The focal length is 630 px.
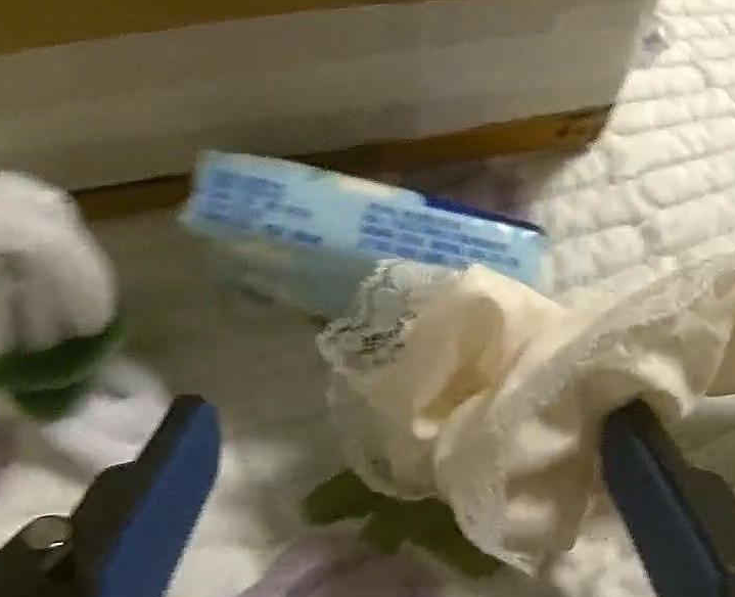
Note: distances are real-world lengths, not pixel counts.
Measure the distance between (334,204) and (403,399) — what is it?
4.1 centimetres

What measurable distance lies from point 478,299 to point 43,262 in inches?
3.08

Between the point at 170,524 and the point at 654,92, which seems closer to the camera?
the point at 170,524

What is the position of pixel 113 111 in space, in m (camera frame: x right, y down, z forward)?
(-0.058, -0.041, 0.131)

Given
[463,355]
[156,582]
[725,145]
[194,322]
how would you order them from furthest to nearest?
[725,145]
[194,322]
[463,355]
[156,582]

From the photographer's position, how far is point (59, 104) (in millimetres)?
125

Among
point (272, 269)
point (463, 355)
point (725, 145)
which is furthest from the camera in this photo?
point (725, 145)

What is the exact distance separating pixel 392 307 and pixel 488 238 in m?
0.026

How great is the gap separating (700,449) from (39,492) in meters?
0.162

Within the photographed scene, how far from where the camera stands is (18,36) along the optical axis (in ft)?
0.352

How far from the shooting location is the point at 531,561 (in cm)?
10.5

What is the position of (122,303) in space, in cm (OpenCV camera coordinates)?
(-6.7, 0.2, 16.4)

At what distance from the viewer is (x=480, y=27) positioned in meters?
0.131

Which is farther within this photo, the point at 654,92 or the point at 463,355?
the point at 654,92

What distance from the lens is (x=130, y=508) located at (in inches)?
3.27

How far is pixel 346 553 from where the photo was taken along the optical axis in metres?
0.126

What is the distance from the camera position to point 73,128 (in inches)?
5.21

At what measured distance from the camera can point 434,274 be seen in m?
0.112

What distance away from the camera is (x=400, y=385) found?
0.351 feet

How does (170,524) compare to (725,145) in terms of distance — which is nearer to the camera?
(170,524)

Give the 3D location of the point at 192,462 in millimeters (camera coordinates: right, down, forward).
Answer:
(-30, 29, 104)

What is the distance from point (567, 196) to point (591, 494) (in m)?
0.102

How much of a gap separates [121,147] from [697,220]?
6.56 inches
